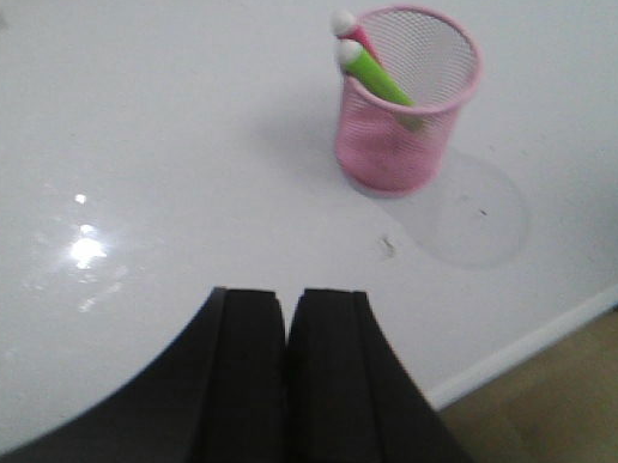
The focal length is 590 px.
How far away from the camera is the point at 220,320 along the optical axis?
0.103 meters

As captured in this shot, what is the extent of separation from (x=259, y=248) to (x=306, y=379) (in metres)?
0.320

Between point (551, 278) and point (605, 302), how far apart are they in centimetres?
3.5

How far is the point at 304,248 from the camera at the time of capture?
40.6cm

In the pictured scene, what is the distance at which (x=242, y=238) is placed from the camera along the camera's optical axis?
1.341 ft

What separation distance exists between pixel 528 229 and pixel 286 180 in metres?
0.174

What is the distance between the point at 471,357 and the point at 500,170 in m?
0.145

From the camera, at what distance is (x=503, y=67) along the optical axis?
48.7 cm

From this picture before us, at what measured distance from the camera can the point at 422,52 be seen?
39.0 cm

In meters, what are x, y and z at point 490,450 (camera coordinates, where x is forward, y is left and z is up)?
(1.062, -0.314, -0.379)

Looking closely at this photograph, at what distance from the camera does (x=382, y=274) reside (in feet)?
1.306

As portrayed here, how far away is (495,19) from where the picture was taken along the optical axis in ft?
1.682

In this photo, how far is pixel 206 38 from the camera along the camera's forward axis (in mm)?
496

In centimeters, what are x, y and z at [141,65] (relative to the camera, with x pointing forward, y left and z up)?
(48.0, 13.9, 13.9)

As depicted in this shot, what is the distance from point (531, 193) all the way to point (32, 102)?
389mm

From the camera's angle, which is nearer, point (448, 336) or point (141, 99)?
point (448, 336)

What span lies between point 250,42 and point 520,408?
88.2 centimetres

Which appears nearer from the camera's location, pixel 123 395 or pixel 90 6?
pixel 123 395

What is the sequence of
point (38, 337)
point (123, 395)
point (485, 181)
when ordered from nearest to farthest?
point (123, 395) → point (38, 337) → point (485, 181)

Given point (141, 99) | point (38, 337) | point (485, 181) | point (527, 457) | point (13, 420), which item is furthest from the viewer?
point (527, 457)

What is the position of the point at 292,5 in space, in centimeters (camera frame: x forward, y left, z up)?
(51.7, 1.4, 20.2)

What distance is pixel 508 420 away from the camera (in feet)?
3.566

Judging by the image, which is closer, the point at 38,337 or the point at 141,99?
the point at 38,337
